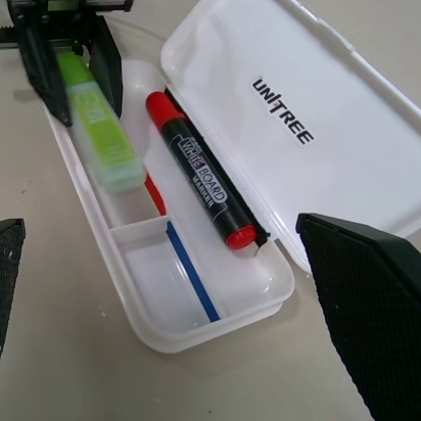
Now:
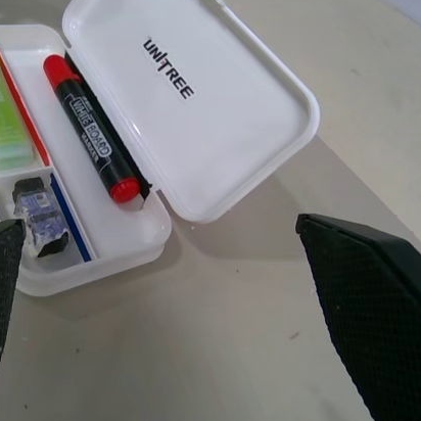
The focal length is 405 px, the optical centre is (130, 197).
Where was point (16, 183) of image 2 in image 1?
[136, 234]
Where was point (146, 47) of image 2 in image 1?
[256, 87]
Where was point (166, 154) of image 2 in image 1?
[282, 201]
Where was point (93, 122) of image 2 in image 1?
[205, 164]
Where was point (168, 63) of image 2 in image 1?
[282, 106]
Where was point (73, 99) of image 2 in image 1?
[181, 140]
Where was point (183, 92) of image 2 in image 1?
[301, 137]
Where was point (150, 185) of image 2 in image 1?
[268, 234]
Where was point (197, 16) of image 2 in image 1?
[318, 58]
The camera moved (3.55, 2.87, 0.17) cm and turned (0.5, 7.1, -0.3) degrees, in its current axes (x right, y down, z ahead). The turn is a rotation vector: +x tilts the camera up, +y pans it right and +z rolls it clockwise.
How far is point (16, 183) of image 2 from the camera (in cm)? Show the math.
Same point in image 1: (136, 234)
Lens distortion: small
Without the rotation = (136, 234) rotated by (-0.5, -7.1, 0.3) degrees = (85, 238)
Parallax in x = 85 - 16 = 69 px
Pixels from centre = 85 - 130 = -45 px
Depth = (focal length · move right - pixels from centre · move ahead) / parallax = (405 · 3.55 - (-45) · 0.17) / 69 = (1437.75 - (-7.65)) / 69 = 1445.4 / 69 = 20.9 cm
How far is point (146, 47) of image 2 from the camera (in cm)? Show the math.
Same point in image 1: (256, 87)
Lens distortion: small
Without the rotation = (256, 87) rotated by (-0.5, -7.1, 0.3) degrees = (203, 95)
Parallax in x = 203 - 146 = 57 px
Pixels from centre = 203 - 130 = 73 px
Depth = (focal length · move right - pixels from centre · move ahead) / parallax = (405 · 3.55 - 73 · 0.17) / 57 = (1437.75 - 12.41) / 57 = 1425.34 / 57 = 25.0 cm
